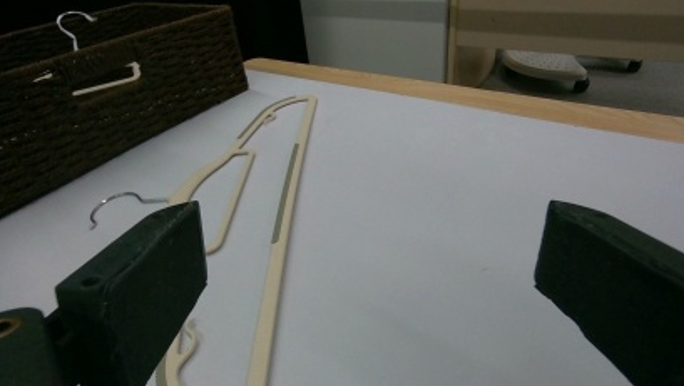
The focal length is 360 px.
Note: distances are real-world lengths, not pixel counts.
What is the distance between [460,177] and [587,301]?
0.838ft

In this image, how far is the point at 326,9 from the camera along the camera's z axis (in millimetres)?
1571

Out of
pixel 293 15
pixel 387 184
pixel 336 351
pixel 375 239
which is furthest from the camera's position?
pixel 293 15

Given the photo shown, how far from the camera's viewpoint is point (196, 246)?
8.7 cm

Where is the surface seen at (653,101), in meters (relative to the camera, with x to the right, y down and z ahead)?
(1.279, -0.379, 1.499)

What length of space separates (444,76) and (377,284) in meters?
1.42

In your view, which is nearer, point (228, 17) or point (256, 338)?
point (256, 338)

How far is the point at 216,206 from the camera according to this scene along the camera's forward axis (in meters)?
0.34

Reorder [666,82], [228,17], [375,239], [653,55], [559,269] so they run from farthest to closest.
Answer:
[666,82] → [653,55] → [228,17] → [375,239] → [559,269]

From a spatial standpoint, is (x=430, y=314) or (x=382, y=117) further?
(x=382, y=117)

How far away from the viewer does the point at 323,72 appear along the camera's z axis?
24.44 inches

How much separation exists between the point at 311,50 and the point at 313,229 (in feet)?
5.24

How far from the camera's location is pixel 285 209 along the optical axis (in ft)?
1.03

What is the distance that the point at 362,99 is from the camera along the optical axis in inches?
18.81

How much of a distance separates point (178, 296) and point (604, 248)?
8.9 cm

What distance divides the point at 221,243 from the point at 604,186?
31.5 centimetres

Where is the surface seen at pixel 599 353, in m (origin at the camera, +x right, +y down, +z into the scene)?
(0.138, 0.086, 0.196)

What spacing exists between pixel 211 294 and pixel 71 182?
0.27 meters

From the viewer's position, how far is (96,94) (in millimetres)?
395

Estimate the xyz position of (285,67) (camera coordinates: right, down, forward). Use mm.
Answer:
(-102, -225, 649)

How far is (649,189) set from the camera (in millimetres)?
284

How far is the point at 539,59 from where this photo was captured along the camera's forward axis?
65.91 inches

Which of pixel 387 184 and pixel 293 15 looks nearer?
pixel 387 184
